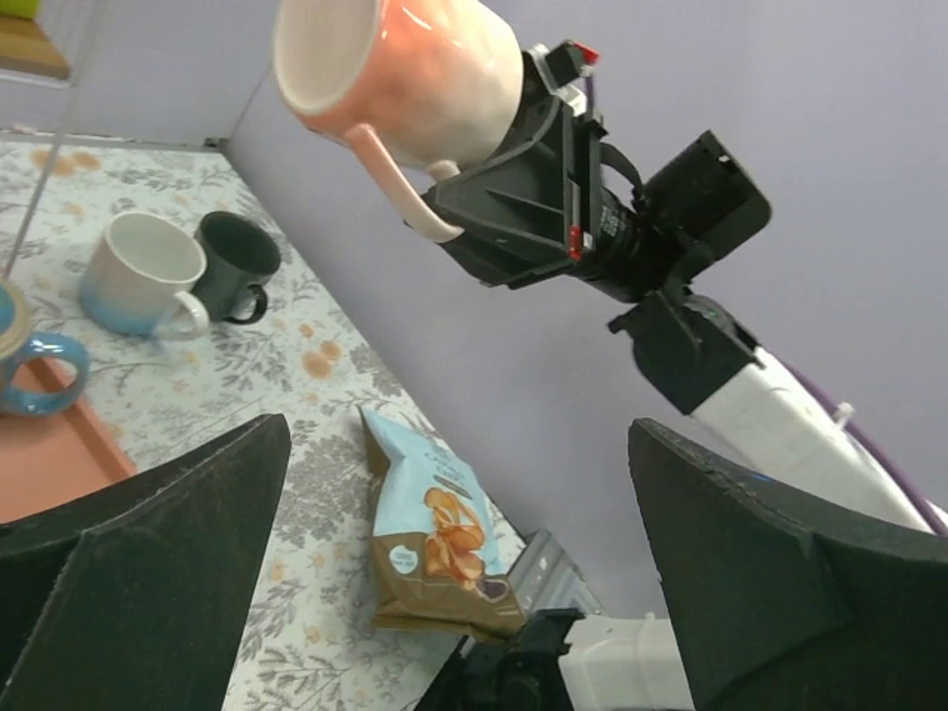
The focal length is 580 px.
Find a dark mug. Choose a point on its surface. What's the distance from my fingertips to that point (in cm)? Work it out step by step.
Where the fingertips would meet: at (457, 431), depth ≈ 14.9 cm
Dark mug: at (242, 251), depth ≈ 64.1 cm
Forward = object depth − fingertip depth = 64.1 − 14.9 = 49.2 cm
Right of the fingertips ≈ -24.2 cm
Down from the fingertips ≈ -13.9 cm
Distance = √(forward² + right² + down²) = √(49.2² + (-24.2)² + (-13.9)²) = 56.6 cm
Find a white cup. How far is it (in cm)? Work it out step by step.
Position in the image: (116, 288)
Edge pixels: (141, 336), (155, 215)
Apparent size = √((155 − 141)² + (336 − 215)²) = 122 px
Real size ≈ 11.6 cm
Distance from the camera = focal length × real size / apparent size = 580 × 11.6 / 122 = 55.1 cm
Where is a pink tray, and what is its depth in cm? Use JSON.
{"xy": [61, 458], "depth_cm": 43.8}
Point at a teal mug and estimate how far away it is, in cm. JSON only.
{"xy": [21, 347], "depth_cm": 35.6}
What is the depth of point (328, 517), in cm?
59.0
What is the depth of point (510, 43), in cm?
27.5
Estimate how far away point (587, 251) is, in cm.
31.3
